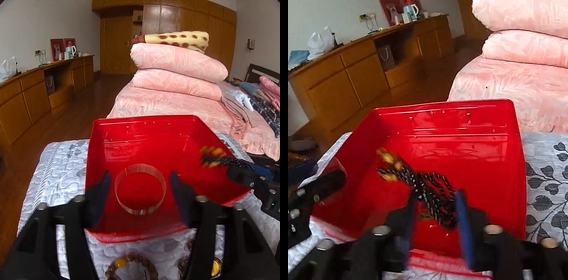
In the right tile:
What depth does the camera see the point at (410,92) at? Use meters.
1.779 m from the camera.
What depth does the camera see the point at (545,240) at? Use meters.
Estimated at 0.062 m.
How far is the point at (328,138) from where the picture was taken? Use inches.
I'd estimate 59.6 in.
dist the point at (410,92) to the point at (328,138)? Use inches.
About 34.2 in, straight-line.
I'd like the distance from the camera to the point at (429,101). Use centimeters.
Maybe 154.4 cm.
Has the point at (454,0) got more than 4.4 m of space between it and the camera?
no
